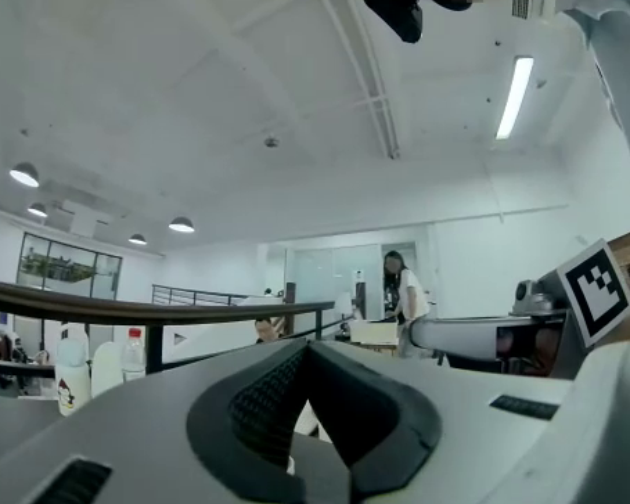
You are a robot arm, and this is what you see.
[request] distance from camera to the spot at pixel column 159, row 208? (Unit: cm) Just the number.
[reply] 499.6
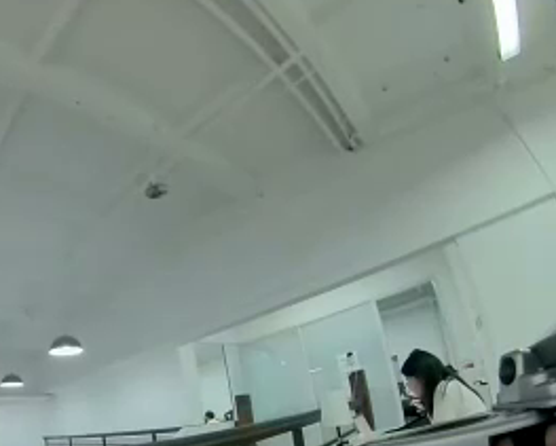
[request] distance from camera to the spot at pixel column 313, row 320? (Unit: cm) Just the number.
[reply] 521.1
